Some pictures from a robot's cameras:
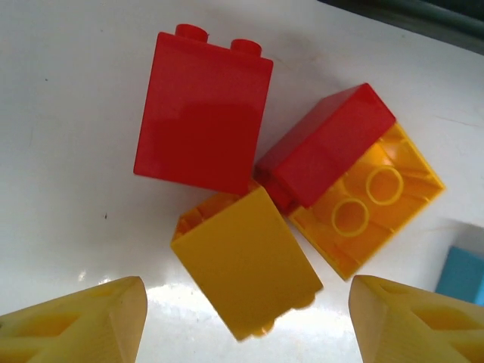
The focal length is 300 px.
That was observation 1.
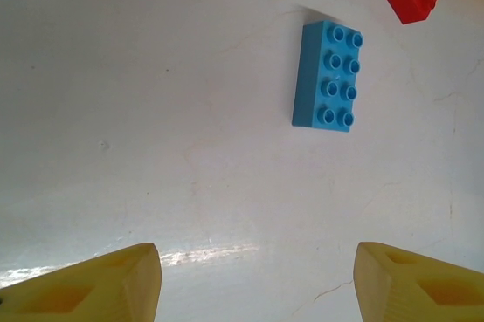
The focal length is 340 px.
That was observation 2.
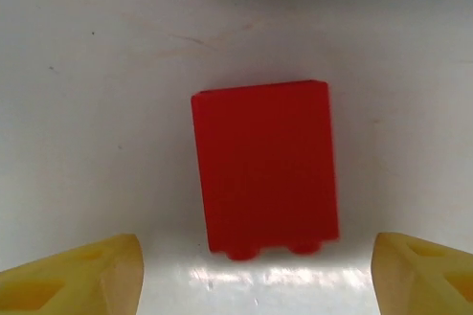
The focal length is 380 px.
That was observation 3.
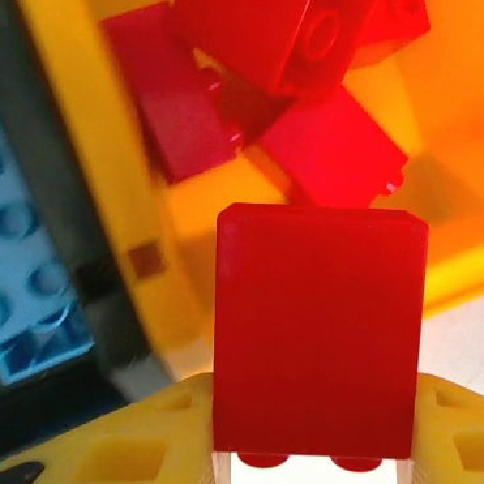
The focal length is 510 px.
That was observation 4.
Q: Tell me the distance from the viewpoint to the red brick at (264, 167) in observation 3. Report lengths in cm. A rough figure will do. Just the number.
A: 9
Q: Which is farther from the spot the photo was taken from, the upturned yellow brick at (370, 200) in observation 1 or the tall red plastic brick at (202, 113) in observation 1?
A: upturned yellow brick
